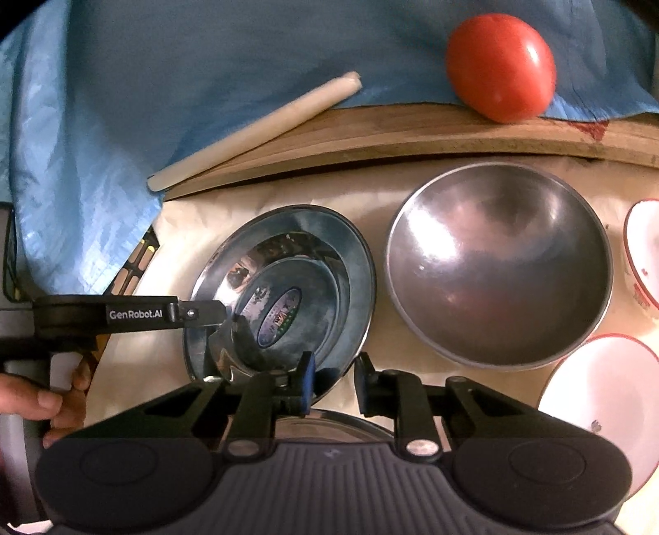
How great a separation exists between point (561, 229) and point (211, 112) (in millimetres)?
292

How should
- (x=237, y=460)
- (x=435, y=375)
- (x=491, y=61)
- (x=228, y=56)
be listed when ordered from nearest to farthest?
(x=237, y=460)
(x=491, y=61)
(x=435, y=375)
(x=228, y=56)

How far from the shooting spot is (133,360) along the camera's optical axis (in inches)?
10.24

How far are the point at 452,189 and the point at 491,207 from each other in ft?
0.087

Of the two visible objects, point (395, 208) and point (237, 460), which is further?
point (395, 208)

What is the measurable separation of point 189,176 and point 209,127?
0.172 ft

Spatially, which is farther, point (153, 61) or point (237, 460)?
point (153, 61)

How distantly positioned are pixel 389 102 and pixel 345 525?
0.237m

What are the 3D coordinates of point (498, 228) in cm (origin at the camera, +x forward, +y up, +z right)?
(15.7, 3.5, 9.5)

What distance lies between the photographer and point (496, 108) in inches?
5.25

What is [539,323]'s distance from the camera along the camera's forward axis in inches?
4.93

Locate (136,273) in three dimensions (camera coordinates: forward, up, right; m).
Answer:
(0.325, 0.019, -0.250)

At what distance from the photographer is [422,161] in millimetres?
219

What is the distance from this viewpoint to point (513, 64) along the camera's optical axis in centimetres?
10.4

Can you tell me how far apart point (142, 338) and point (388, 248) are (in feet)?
0.885

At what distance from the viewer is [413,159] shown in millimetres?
215

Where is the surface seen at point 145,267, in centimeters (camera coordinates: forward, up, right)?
(33.5, 2.6, -24.3)

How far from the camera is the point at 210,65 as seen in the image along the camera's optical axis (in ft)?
0.624

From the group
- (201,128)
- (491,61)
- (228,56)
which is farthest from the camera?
(201,128)

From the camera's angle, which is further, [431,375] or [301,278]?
[301,278]

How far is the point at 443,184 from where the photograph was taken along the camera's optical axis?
16.7 cm

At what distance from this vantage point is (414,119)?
0.177 metres

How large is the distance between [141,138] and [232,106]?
0.102 m
